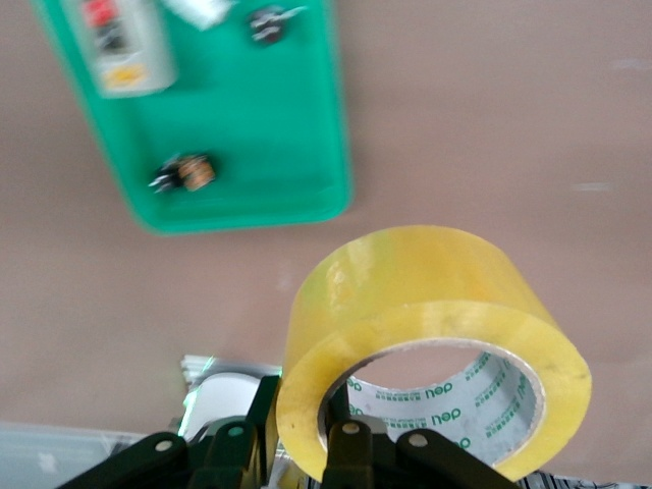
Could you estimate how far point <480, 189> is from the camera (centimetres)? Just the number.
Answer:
45.9
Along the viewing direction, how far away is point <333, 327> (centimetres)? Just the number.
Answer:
11.7
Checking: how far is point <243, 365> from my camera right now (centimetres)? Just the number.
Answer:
66.6
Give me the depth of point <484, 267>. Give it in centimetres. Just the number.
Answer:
12.6
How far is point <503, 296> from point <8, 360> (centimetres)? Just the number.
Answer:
89.0
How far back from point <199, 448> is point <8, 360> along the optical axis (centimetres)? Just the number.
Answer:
59.3
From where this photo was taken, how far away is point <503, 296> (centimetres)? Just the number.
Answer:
11.4
